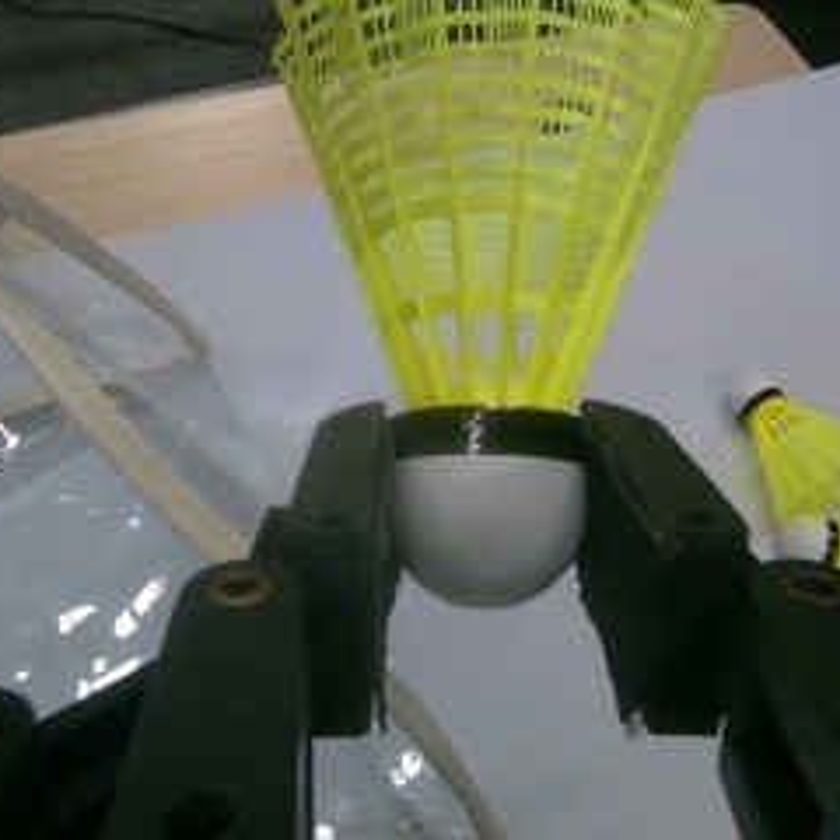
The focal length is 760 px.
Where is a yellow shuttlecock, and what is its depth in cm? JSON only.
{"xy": [824, 460], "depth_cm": 37.0}
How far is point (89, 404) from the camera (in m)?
0.151
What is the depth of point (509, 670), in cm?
34.5
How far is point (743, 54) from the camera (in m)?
0.610
